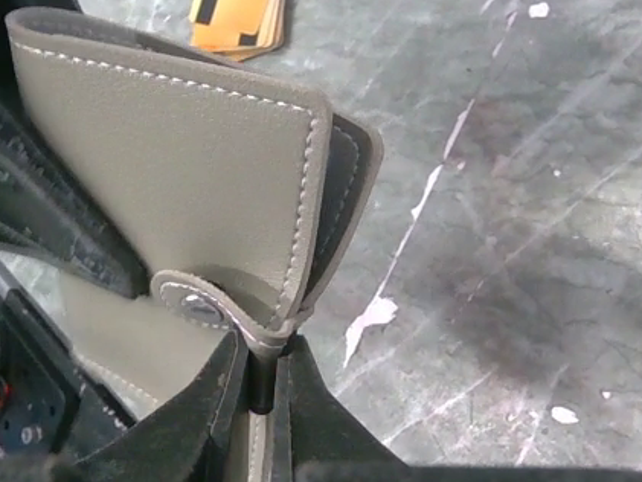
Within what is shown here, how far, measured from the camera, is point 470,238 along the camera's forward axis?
250 millimetres

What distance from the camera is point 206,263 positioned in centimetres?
14.6

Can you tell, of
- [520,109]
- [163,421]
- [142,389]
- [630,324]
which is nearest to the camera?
[163,421]

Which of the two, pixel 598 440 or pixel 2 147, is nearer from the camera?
pixel 2 147

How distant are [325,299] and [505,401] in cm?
8.8

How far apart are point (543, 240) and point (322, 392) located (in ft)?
0.50

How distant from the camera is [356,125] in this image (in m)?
0.13

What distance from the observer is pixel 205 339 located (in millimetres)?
152

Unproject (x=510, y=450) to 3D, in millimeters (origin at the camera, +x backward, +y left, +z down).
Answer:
(-231, -66, 73)

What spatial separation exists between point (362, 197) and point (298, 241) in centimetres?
1.6

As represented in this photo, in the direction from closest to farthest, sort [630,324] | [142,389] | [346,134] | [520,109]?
[346,134] → [142,389] → [630,324] → [520,109]

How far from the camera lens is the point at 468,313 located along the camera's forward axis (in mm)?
246

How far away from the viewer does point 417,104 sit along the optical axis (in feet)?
0.89

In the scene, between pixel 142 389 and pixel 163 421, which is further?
pixel 142 389

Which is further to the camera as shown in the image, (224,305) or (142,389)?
(142,389)

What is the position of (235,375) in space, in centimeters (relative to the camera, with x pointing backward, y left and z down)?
(-11.3, 1.5, 2.3)

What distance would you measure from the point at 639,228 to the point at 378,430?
0.400ft

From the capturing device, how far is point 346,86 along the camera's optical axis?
0.29 metres

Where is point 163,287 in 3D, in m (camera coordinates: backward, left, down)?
(-0.149, 0.036, 0.011)

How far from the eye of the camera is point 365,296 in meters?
0.28

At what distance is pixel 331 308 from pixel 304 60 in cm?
11.7

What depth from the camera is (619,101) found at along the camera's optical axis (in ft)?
0.73

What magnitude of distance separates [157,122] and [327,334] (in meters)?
0.17
